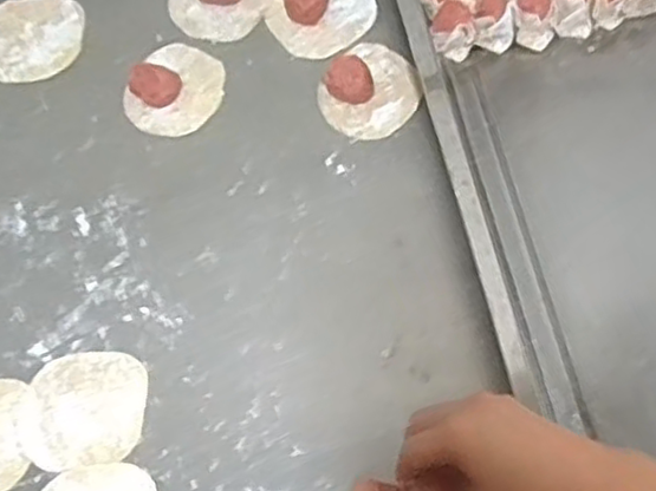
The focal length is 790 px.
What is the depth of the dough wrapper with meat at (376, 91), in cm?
59.7
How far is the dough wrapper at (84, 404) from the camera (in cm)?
53.2
